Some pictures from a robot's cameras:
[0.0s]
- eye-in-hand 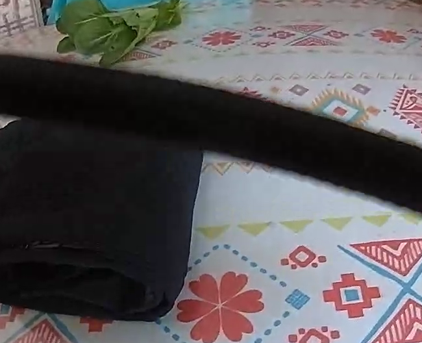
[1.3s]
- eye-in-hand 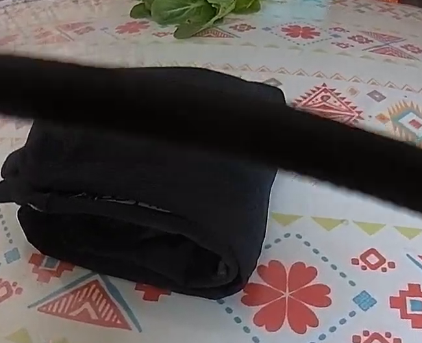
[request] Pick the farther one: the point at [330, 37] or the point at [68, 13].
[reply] The point at [68, 13] is more distant.
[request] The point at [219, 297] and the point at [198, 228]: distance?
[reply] Approximately 1.8 inches.
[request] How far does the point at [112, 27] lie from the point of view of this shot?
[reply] I'd estimate 22.1 inches.
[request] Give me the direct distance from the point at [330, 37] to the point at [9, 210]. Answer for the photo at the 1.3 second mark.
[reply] They're about 17.3 inches apart.
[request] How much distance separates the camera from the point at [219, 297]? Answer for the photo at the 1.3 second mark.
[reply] I'd estimate 8.7 inches.
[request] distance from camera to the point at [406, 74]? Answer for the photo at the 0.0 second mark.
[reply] Close to 17.0 inches.
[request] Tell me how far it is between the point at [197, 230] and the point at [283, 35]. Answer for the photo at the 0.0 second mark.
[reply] It comes to 14.2 inches.
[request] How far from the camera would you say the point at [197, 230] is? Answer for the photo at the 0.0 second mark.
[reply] Somewhere near 11.0 inches.
